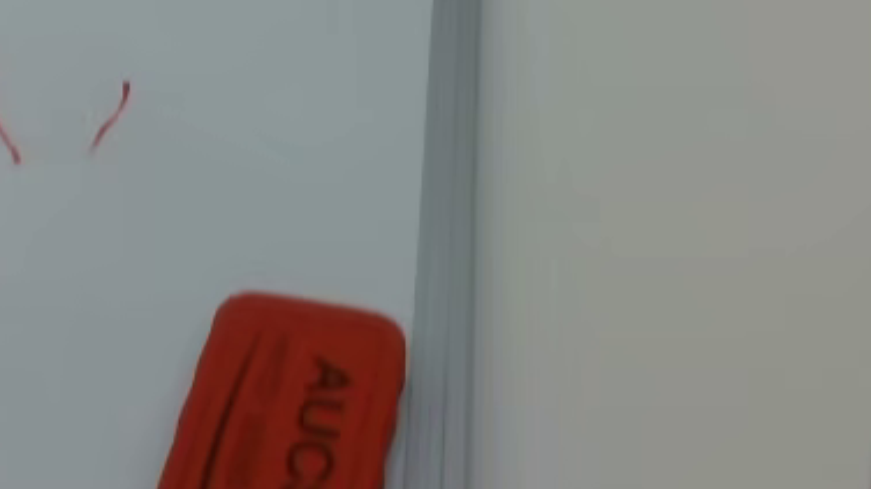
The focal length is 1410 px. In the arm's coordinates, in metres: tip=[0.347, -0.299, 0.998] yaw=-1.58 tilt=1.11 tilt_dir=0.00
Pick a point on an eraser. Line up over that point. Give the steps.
Eraser: at (269, 466)
Going straight down, the gripper lands: below the picture
Error right in the picture ≈ -0.009 m
Error up in the picture ≈ 0.114 m
Picture right, in the arm's axes = (cos(yaw), sin(yaw)) = (cos(-1.58), sin(-1.58)) = (-0.009, -1.000)
Picture up, in the arm's axes = (-sin(yaw), cos(yaw)) = (1.000, -0.009)
Move = error right · picture right + error up · picture up = -0.009 · (-0.009, -1.000) + 0.114 · (1.000, -0.009) = (0.114, 0.008) m
New position = tip + move = (0.347, -0.299) + (0.114, 0.008) = (0.461, -0.291) m
Length of the move = √(0.114² + 0.008²) = 0.114 m
Lined up before the move (within 0.02 m)? 0.114 ≥ 0.02, so no
